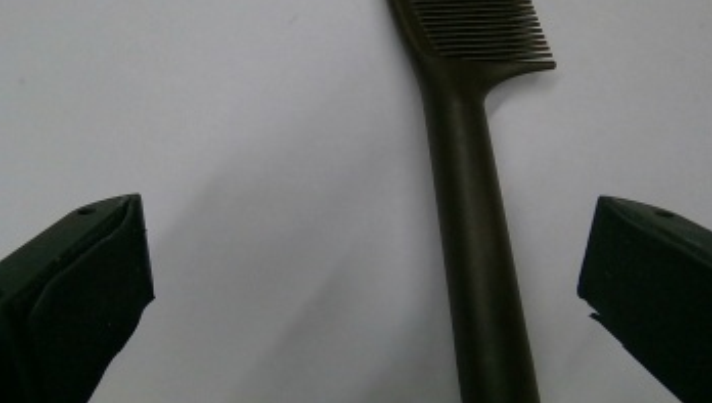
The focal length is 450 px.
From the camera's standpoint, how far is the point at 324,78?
0.522 feet

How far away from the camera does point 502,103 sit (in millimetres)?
153

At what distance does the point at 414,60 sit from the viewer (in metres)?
0.149

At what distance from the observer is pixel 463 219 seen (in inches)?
4.83

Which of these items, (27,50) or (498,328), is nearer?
(498,328)

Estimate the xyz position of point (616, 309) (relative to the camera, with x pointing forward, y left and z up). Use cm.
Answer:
(8.2, -4.7, -2.0)

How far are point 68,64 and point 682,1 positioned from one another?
8.91 inches

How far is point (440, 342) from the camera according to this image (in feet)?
0.424

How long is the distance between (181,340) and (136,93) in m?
0.092

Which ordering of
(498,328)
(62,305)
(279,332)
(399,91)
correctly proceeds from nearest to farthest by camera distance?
1. (62,305)
2. (498,328)
3. (279,332)
4. (399,91)

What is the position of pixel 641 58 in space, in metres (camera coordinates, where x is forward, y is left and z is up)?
(0.156, -0.097, 0.049)

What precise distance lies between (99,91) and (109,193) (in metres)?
0.042

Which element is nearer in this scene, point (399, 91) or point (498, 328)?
point (498, 328)

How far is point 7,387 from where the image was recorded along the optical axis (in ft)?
0.184

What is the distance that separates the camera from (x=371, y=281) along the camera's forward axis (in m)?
0.136

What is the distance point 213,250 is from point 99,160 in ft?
0.183

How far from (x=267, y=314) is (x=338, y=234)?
33 mm

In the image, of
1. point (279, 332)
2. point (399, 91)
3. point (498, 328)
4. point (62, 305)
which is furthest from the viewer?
point (399, 91)

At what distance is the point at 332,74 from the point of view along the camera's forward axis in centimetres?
15.9

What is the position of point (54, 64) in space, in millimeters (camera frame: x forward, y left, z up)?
(167, 118, 53)

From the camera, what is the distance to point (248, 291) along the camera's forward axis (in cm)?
13.6

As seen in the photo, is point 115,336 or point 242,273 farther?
point 242,273

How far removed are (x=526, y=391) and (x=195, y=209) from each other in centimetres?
11.0
